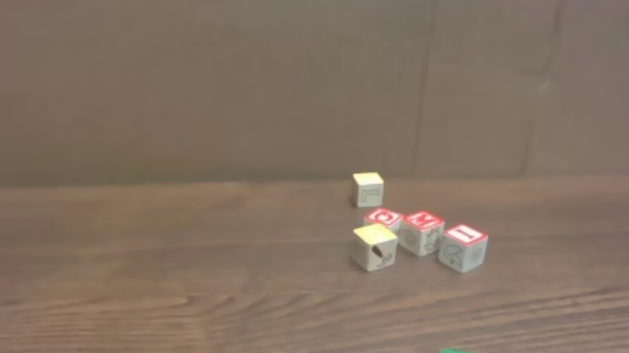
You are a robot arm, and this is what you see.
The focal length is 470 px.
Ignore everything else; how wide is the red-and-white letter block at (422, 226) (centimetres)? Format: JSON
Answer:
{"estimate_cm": 3.7}
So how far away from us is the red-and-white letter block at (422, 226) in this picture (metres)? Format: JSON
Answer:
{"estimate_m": 0.433}
